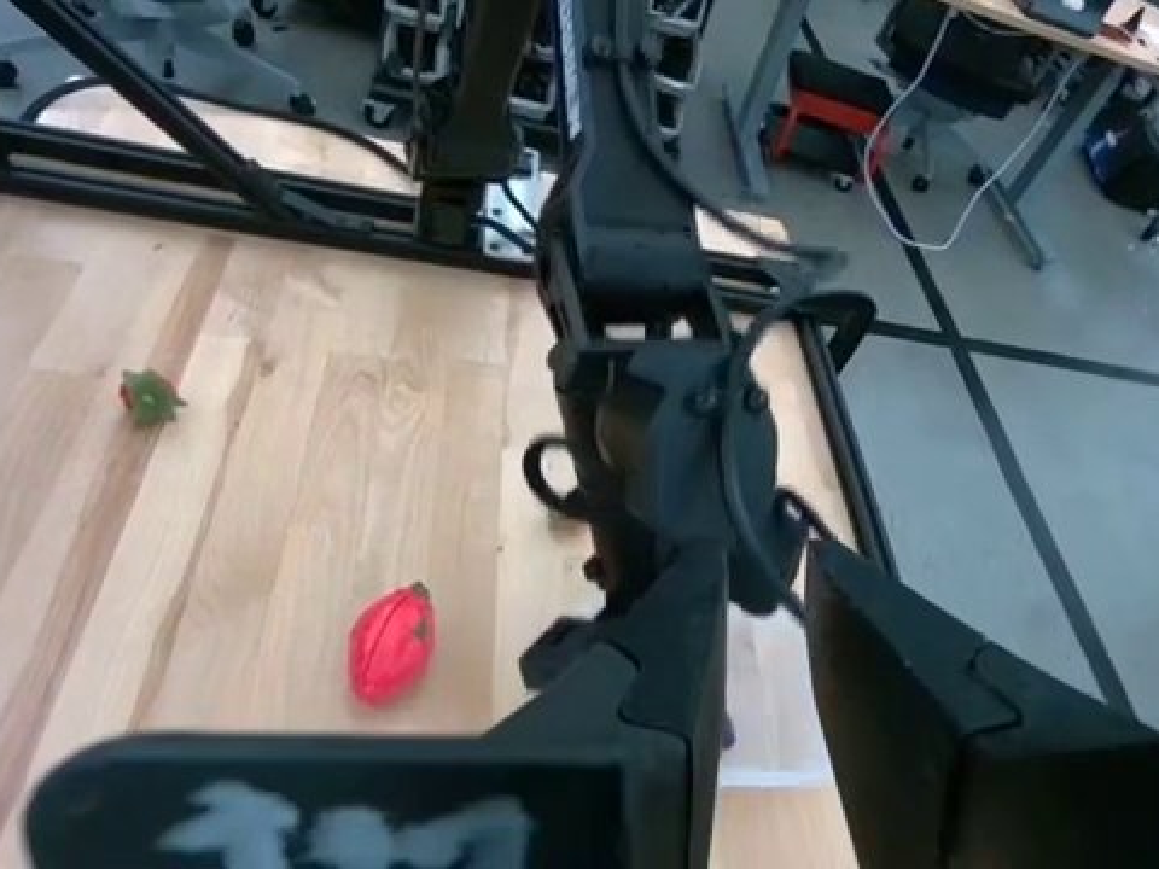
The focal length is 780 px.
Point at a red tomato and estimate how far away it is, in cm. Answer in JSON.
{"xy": [389, 636], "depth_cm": 45.9}
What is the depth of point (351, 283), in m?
0.683
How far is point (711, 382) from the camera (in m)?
0.303
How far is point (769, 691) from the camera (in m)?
0.560
